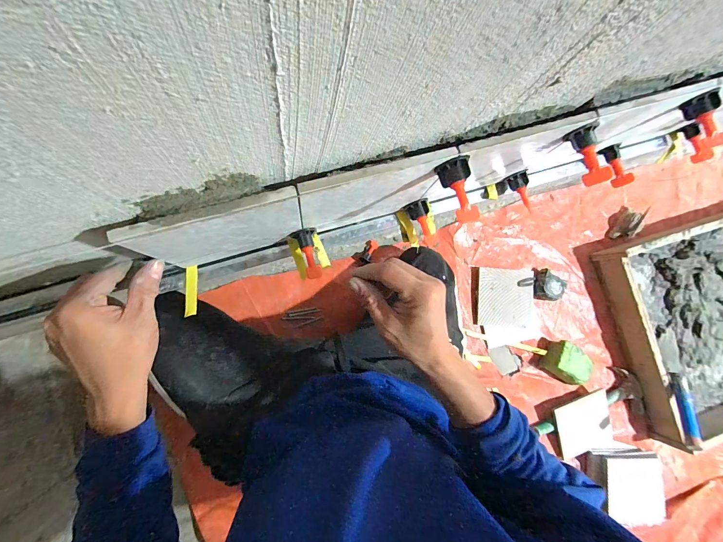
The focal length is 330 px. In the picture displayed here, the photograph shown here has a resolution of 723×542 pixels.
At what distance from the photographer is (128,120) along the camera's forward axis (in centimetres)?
15.7

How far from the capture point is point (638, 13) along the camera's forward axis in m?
0.209

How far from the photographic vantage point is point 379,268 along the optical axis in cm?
31.0

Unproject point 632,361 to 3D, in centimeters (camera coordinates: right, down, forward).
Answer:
(72.6, 24.3, 88.8)

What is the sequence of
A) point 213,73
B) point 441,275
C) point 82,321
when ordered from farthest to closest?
point 441,275 > point 82,321 > point 213,73

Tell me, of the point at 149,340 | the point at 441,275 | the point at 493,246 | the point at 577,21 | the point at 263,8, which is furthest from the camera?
the point at 493,246

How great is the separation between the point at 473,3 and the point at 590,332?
99.3cm

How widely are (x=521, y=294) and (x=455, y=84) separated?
0.756 meters

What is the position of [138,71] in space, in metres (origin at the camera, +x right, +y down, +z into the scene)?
(-0.092, -0.082, 0.133)

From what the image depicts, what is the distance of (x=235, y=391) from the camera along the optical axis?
1.666 feet

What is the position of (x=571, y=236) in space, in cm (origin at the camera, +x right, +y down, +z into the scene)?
(59.0, -9.5, 92.7)

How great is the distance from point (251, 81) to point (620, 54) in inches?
11.12

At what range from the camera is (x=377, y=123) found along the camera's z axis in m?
0.243

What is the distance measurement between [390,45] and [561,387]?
0.960m

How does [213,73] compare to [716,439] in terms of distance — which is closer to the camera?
[213,73]

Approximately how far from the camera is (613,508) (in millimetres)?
938

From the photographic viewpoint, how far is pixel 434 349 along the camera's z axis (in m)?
0.315

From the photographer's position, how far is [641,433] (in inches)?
34.95

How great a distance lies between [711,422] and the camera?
929 millimetres

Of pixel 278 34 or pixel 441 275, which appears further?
pixel 441 275

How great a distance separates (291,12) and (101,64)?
0.252ft

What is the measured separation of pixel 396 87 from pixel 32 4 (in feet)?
0.547

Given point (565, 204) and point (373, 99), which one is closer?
point (373, 99)
